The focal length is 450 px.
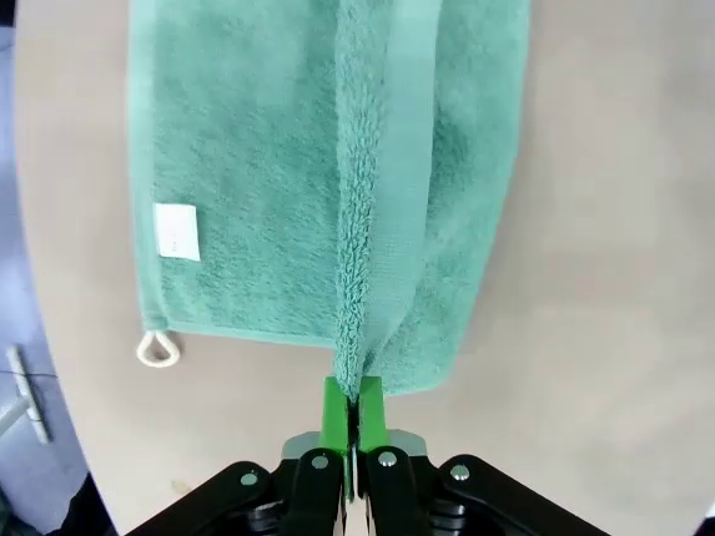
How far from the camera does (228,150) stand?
0.23 metres

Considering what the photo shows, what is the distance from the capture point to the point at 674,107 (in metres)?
0.20

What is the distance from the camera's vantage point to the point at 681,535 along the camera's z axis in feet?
1.02

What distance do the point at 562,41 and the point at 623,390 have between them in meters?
0.22

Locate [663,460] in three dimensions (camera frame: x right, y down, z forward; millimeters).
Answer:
(243, 149, 277)

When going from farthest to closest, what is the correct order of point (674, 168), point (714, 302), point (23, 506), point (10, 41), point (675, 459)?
1. point (23, 506)
2. point (10, 41)
3. point (675, 459)
4. point (714, 302)
5. point (674, 168)

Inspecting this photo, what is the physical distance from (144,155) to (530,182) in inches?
8.43

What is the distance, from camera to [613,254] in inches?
9.02

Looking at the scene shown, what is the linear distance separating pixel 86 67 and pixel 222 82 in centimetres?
9.6

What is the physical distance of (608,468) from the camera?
0.927ft

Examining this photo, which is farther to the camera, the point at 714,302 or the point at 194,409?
the point at 194,409

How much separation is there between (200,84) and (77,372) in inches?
9.36

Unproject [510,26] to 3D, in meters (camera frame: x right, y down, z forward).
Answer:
(0.074, -0.118, 0.190)

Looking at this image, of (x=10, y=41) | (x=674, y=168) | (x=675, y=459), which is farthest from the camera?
(x=10, y=41)

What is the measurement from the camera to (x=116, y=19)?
21.0 centimetres

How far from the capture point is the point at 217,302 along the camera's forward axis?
0.864ft

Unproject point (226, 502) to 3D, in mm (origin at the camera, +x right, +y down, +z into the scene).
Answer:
(-29, 52, 88)

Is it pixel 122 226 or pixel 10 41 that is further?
pixel 10 41

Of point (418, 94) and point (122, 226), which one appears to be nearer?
point (418, 94)

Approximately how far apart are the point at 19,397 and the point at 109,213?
6.557 ft

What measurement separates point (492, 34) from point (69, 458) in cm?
226.3

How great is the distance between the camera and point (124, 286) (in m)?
0.27

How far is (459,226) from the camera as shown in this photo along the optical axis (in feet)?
0.74
